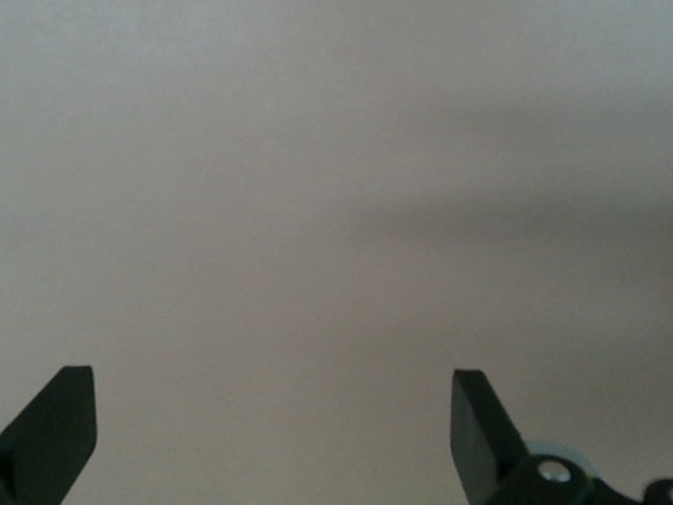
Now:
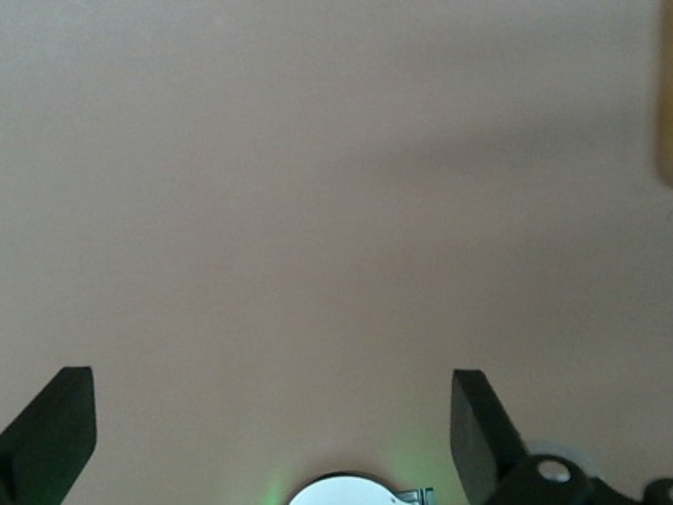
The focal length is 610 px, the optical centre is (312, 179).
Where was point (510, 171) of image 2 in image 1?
[544, 299]
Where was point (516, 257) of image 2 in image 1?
[538, 389]
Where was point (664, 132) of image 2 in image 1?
out of view
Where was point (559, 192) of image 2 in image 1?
[592, 327]
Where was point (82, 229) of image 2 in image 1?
[92, 288]
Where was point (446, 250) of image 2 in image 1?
[465, 369]
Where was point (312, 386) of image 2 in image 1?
[302, 490]
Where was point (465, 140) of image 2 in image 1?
[501, 259]
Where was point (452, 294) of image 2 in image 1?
hidden
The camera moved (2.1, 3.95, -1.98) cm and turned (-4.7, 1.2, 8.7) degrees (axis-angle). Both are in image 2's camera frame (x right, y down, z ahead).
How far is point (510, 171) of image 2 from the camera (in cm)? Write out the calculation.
Same point in image 1: (544, 299)
Lens distortion: small
With the camera's turn undone = (544, 299) rotated by (4.7, -1.2, -8.7) degrees = (539, 213)
Disparity in y = 213 - 171 = 42 px
Pixels from centre = 213 - 179 = 34 px
Depth = (focal length · move down - pixels from centre · move ahead) / disparity = (610 · 3.95 - 34 · (-1.98)) / 42 = (2409.5 - (-67.32)) / 42 = 2476.82 / 42 = 59.0 cm
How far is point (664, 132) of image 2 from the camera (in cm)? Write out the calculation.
Same point in image 1: out of view, so can't triangulate
Estimated depth ≈ 58.2 cm
